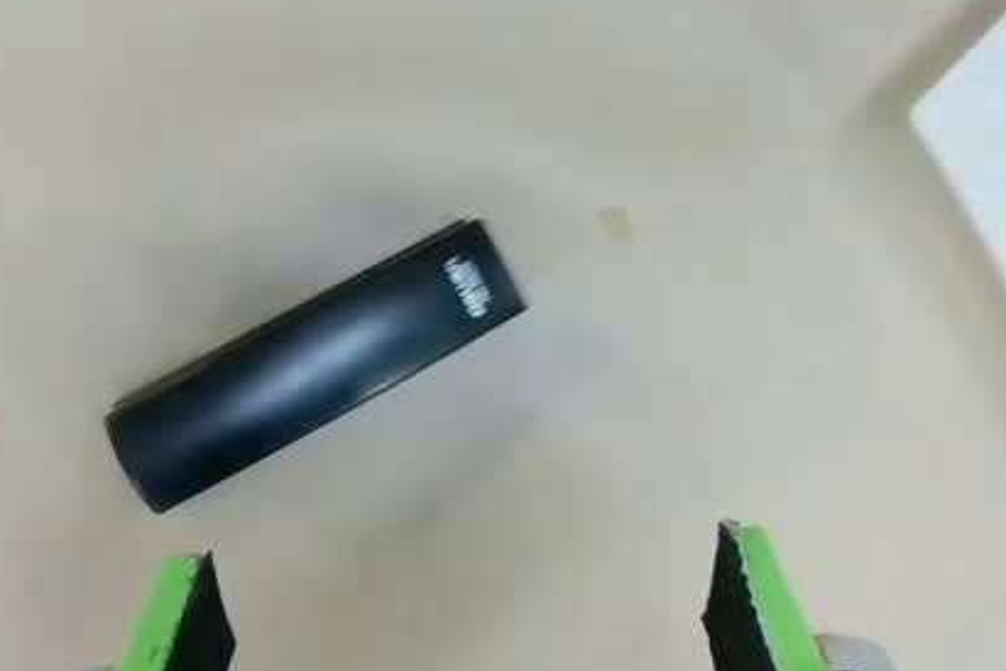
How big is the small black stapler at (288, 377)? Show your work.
Real span ≈ 10.9 cm
Edge pixels: (120, 467), (503, 263)
Span in pixels = sqrt((503 - 120)^2 + (467 - 263)^2) = 434 px
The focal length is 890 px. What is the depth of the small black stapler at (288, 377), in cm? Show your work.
Depth = focal length * real span / span in pixels = 890 * 10.9 / 434 = 22.4 cm
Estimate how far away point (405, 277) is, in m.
0.223
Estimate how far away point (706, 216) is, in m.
0.272
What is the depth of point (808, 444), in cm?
27.4
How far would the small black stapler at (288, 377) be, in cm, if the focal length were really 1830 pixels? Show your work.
Depth = focal length * real span / span in pixels = 1830 * 10.9 / 434 = 46.0 cm
